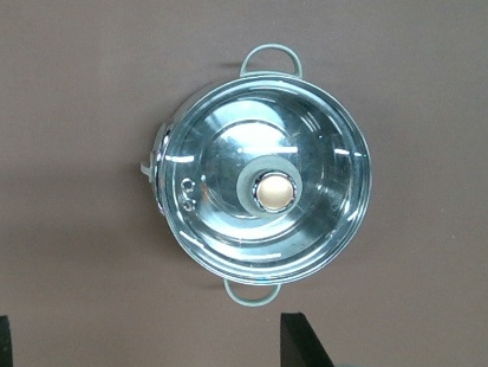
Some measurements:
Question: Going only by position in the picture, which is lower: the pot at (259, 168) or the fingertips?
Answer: The fingertips.

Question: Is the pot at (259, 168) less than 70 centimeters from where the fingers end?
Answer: Yes.

